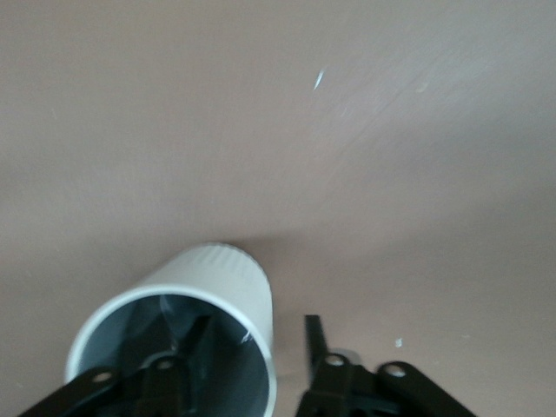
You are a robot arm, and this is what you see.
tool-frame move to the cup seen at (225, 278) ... left: 0.6 inches / up: 1.1 inches / back: 0.0 inches
